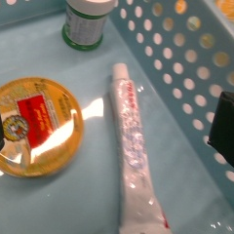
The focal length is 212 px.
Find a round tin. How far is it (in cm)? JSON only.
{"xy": [38, 128], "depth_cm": 14.2}
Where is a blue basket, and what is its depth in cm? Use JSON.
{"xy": [157, 44], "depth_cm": 17.3}
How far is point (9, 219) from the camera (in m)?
0.142
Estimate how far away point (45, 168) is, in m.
0.135
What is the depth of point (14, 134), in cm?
13.9
